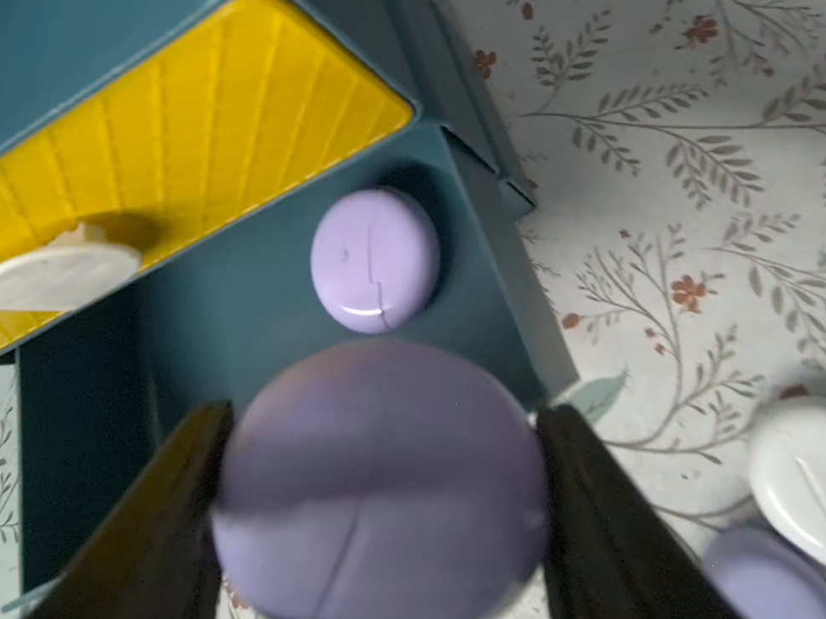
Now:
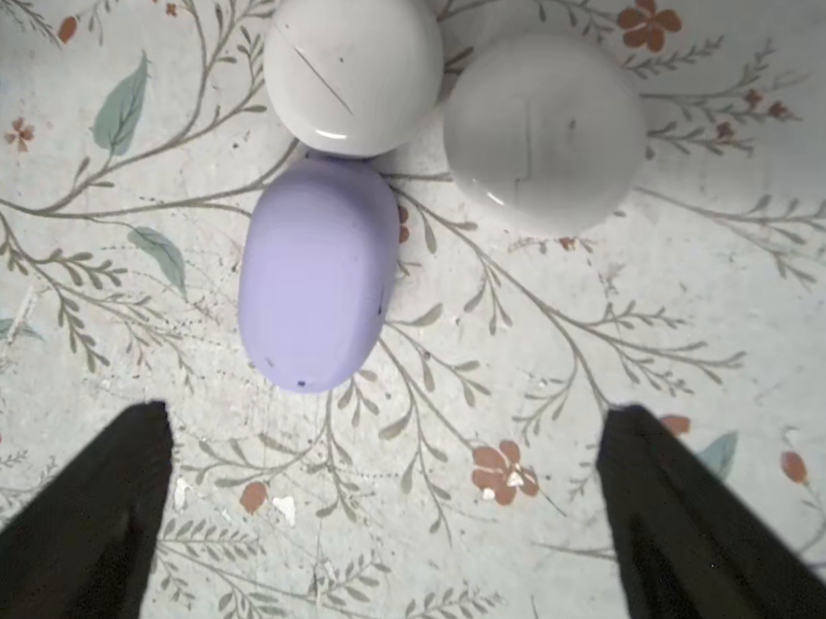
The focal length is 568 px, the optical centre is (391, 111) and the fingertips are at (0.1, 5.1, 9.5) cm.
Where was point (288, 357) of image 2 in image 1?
out of view
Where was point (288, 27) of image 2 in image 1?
[790, 435]
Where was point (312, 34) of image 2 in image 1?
[813, 454]
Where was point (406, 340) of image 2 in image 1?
out of view
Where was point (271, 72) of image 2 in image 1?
[761, 458]
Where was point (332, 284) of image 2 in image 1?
out of view
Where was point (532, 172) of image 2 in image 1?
out of view
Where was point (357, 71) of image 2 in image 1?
out of view
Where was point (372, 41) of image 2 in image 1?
out of view
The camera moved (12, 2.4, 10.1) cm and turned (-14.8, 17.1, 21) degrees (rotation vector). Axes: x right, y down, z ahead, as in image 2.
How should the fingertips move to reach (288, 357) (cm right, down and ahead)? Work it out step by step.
Same point in image 1: out of view, so can't triangulate
Estimated depth ~ 14.6 cm
Right of the camera ~ -2.6 cm
Down from the camera ~ 5.9 cm
Offset = (right, down, depth) - fingertips = (-2.6, 5.9, 14.6) - (0.1, 5.1, 9.5) = (-2.7, 0.8, 5.1) cm
Between the fingers? no
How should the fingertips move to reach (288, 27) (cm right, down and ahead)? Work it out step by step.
Same point in image 1: (790, 435)
Lens distortion: small
With the camera's turn undone = (790, 435) rotated by (14.8, -17.1, -21) degrees = (604, 134)
Disparity in x = 604 - 288 = 316 px
Pixels from centre = 604 - 391 = 213 px
Depth = (focal length * move right - pixels from centre * move ahead) / disparity = (568 * 12 - 213 * 10.1) / 316 = (6816 - 2151.3) / 316 = 4664.7 / 316 = 14.8 cm
Right of the camera ~ -2.7 cm
Down from the camera ~ -2.0 cm
Offset = (right, down, depth) - fingertips = (-2.7, -2.0, 14.8) - (0.1, 5.1, 9.5) = (-2.8, -7.1, 5.3) cm
Between the fingers? no
